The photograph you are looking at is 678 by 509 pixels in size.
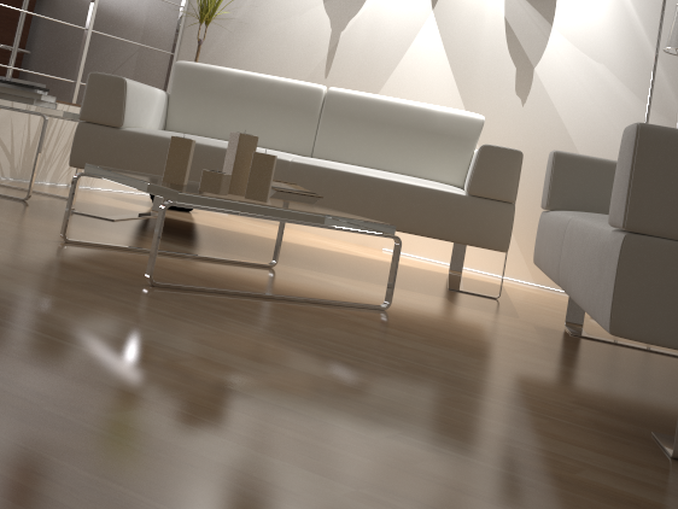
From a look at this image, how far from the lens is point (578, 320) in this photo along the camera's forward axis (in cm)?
374

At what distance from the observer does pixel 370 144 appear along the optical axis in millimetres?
4731

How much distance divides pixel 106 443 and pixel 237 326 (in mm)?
1055

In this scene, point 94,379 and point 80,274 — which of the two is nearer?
point 94,379

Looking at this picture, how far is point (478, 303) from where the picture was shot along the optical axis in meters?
3.96

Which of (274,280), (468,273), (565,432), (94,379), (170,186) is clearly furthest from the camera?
(468,273)

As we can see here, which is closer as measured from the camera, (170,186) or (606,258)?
(606,258)

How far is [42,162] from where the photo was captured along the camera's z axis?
5.69 metres

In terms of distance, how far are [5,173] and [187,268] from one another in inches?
100

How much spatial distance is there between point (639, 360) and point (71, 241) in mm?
1757

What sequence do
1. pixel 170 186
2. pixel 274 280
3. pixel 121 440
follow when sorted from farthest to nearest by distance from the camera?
pixel 274 280
pixel 170 186
pixel 121 440

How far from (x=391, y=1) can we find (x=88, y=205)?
78.5 inches

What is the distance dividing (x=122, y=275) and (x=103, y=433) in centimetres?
148

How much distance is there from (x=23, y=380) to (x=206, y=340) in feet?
2.05

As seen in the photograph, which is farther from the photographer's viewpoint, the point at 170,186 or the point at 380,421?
the point at 170,186

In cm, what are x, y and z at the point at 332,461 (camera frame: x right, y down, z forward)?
(-1, 27, 154)

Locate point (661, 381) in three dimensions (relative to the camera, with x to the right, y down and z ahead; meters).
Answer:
(0.84, 0.32, 2.91)

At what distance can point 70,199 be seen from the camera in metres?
3.35

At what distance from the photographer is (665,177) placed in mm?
1957

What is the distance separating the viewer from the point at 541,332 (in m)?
3.47

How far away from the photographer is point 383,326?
2918 millimetres

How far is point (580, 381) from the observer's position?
265cm

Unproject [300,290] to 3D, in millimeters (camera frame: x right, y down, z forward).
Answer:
(-117, 103, 3342)
